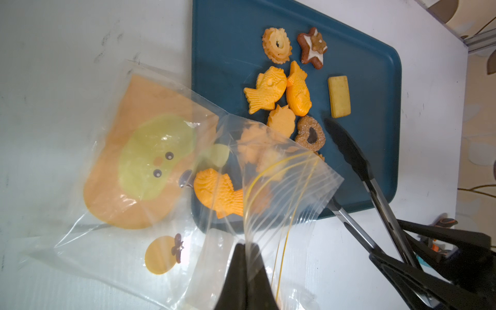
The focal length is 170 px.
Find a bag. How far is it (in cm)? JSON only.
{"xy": [149, 171], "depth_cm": 15.6}
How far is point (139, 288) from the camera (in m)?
0.169
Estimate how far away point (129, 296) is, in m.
0.167
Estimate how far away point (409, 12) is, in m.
0.353
